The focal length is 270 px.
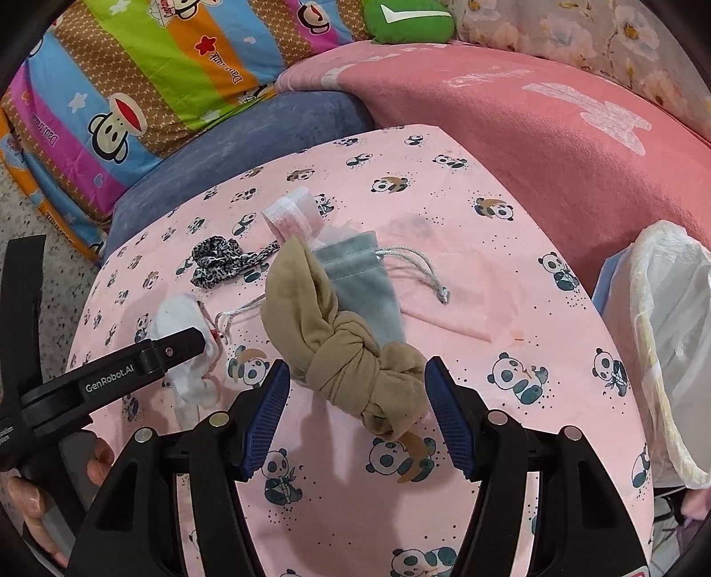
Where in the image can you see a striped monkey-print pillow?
(155, 66)

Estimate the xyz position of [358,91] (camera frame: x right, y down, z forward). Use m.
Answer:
(0.004, -0.456, 0.481)

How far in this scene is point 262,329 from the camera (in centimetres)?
18.6

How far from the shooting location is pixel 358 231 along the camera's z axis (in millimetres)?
218

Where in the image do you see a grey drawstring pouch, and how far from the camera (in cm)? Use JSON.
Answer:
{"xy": [365, 284], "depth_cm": 16.4}

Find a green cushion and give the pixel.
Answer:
(409, 17)

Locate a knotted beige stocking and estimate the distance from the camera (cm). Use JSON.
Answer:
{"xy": [350, 355], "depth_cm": 11.5}

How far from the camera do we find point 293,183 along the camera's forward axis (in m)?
0.28

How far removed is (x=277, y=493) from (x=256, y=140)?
23.74 inches

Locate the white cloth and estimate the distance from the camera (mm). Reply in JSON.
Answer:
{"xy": [177, 315], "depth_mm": 183}

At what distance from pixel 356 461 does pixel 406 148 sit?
310mm

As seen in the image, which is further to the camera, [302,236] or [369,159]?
[369,159]

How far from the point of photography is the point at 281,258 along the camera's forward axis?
0.429 ft

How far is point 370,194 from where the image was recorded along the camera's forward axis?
242 millimetres

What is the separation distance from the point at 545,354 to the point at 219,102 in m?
0.97

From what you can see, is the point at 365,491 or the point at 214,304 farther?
the point at 214,304

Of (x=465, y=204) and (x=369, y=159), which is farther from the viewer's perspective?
(x=369, y=159)

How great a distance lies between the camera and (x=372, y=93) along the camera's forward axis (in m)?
0.45

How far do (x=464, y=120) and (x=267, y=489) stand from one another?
1.570 ft

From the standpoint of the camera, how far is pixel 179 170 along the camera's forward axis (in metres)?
0.49

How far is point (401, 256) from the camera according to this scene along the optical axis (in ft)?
0.63

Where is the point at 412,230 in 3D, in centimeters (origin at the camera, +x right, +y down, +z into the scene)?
(4.3, -5.3, 20.5)

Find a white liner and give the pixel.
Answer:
(670, 337)
